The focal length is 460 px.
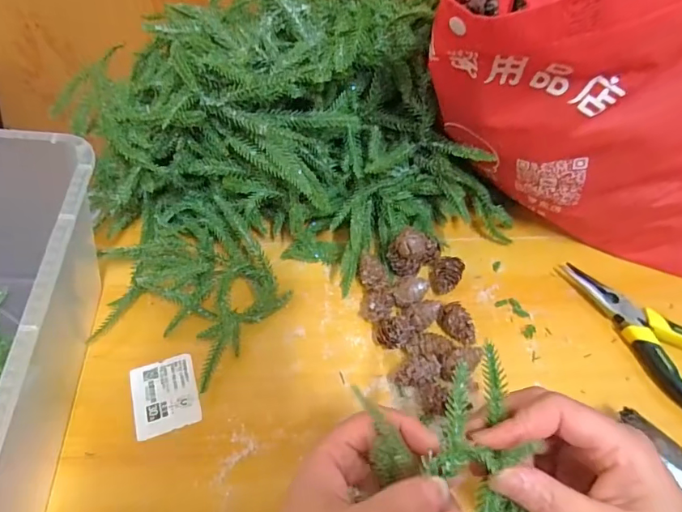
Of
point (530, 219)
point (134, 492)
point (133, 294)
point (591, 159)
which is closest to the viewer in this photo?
point (134, 492)

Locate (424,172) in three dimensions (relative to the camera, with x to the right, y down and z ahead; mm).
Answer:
(72, -72, 408)

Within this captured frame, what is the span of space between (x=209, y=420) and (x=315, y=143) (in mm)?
237

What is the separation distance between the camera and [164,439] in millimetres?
328

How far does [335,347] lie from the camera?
14.59 inches

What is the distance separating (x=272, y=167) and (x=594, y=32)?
220mm

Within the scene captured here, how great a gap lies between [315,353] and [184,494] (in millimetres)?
136

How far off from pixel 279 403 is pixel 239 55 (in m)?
0.26

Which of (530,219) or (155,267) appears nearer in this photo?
(155,267)

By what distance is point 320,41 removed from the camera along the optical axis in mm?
370

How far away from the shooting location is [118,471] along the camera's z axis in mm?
314

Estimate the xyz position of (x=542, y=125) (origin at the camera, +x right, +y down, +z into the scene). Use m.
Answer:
(0.139, -0.090, 0.330)

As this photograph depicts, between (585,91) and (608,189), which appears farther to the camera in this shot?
(608,189)

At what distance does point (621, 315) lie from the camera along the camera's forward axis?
37.6 cm

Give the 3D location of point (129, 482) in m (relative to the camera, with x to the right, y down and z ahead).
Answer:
(-0.148, 0.159, 0.310)

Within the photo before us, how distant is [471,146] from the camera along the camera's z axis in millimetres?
372

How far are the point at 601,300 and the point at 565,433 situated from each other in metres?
0.21

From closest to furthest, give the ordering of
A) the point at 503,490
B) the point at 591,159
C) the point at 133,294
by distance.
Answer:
the point at 503,490 → the point at 591,159 → the point at 133,294

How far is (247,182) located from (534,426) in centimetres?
27.9

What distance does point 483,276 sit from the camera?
413mm

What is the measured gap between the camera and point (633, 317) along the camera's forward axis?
14.78 inches

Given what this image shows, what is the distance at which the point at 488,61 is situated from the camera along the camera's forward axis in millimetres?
307
